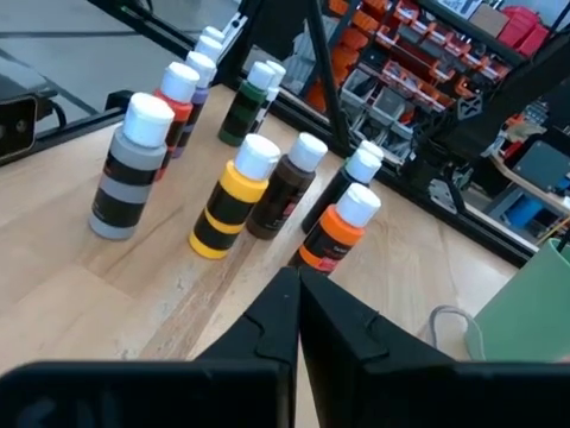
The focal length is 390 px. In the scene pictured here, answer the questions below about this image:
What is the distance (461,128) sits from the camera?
564 mm

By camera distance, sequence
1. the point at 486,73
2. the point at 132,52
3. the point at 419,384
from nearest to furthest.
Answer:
1. the point at 419,384
2. the point at 486,73
3. the point at 132,52

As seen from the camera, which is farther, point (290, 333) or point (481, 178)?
point (481, 178)

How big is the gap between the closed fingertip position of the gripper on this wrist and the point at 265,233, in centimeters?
23.9

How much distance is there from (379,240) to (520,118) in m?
1.969

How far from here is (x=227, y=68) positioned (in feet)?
1.995

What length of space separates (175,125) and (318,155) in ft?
0.389

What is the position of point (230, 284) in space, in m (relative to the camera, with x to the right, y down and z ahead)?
(-0.041, 0.053, 0.288)

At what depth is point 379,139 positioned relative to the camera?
7.536 ft

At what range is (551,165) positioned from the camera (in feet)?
6.448

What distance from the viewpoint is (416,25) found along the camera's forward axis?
6.629ft

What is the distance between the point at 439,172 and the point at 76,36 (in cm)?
274.9

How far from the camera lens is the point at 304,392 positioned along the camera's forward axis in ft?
0.815

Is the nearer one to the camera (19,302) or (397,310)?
(19,302)

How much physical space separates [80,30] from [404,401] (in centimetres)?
322.3

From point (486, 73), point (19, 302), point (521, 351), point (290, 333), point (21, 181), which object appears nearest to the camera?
point (290, 333)

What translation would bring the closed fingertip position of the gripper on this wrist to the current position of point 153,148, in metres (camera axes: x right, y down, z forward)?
(-0.084, -0.060, 0.123)

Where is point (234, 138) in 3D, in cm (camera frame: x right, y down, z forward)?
(-6.2, -9.1, 46.6)

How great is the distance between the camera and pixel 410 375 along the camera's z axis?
0.044 metres

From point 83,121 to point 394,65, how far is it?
2.126 metres

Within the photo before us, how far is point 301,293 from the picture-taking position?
0.289 ft

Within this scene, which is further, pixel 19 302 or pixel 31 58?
pixel 31 58

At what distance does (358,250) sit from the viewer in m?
0.429

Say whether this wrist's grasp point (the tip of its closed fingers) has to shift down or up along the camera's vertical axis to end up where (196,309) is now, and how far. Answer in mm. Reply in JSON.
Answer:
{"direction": "down", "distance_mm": 45}

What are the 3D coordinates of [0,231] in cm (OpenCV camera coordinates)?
(-17.2, 1.0, 22.1)

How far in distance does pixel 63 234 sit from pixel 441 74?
2205 millimetres

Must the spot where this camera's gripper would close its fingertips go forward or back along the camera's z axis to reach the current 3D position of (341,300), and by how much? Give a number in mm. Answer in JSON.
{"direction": "back", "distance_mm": 27}
